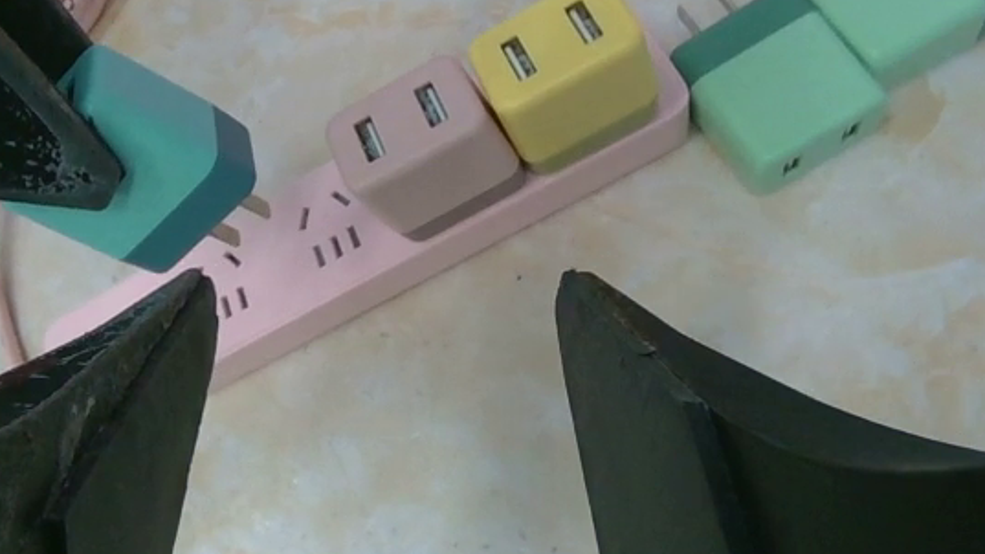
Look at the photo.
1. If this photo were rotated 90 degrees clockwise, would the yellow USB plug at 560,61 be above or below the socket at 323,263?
Below.
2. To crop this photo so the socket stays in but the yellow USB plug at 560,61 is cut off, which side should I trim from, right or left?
Right.
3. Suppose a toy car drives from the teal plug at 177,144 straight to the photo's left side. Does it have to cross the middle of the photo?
No.
